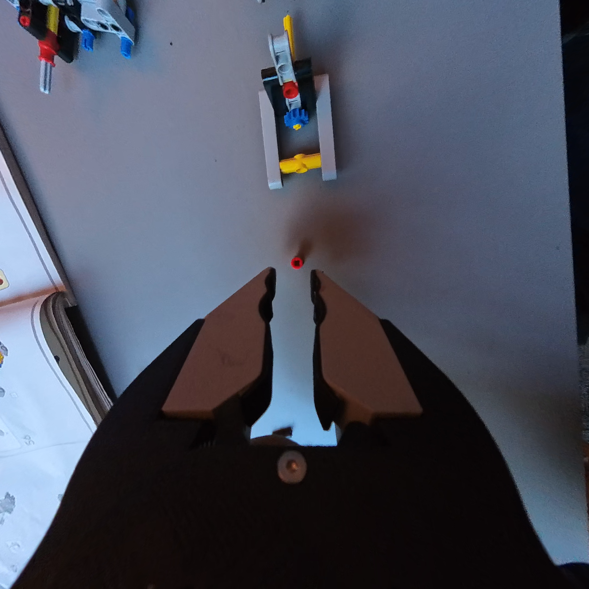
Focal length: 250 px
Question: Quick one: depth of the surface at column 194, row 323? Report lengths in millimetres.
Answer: 93 mm.

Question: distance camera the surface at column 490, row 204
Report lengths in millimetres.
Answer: 145 mm.

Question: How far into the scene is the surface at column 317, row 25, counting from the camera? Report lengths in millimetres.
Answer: 140 mm.

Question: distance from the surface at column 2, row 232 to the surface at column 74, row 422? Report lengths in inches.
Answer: 5.8 in.

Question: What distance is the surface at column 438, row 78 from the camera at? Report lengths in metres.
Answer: 0.138 m.

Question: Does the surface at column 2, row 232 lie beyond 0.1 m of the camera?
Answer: Yes.

